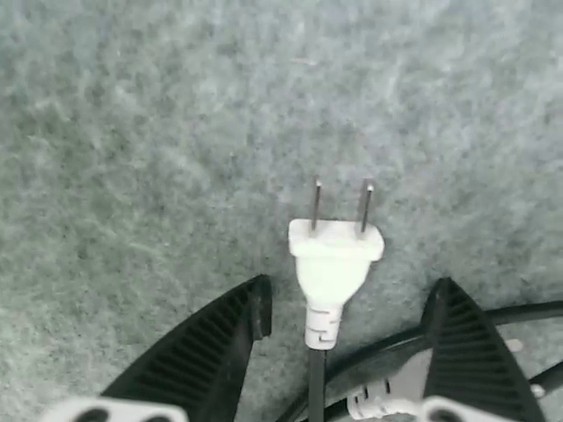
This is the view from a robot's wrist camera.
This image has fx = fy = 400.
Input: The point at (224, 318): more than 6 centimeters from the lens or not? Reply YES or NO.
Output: YES.
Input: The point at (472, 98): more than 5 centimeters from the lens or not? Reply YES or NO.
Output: YES.
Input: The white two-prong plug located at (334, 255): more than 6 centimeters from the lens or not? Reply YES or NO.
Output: YES.
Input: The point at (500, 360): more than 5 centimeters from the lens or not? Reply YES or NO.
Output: YES.
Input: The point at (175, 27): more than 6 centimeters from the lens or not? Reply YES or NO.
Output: YES.
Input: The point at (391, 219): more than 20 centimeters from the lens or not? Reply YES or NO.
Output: NO.
